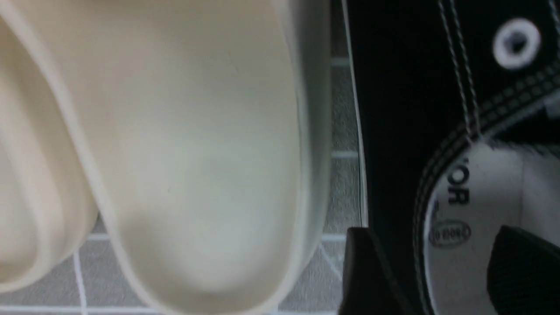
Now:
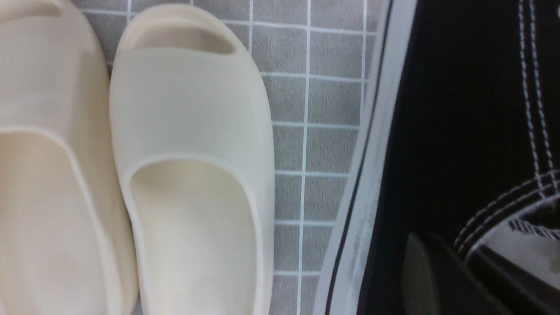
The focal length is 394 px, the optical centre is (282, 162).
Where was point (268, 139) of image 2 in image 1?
out of view
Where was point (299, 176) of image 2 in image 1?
out of view
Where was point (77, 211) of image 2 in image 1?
out of view
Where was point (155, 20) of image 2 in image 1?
out of view
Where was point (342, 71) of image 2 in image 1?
out of view
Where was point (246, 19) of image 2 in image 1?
out of view
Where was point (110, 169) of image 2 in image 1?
out of view
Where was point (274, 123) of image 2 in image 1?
out of view
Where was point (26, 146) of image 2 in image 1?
out of view
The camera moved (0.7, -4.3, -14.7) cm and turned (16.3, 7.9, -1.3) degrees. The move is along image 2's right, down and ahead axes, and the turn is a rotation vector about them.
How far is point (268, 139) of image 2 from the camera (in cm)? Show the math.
Same point in image 1: out of view, so can't triangulate
Depth by eye ≈ 29.1 cm
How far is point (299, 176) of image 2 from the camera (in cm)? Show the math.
Same point in image 1: out of view, so can't triangulate
Depth by eye ≈ 32.3 cm
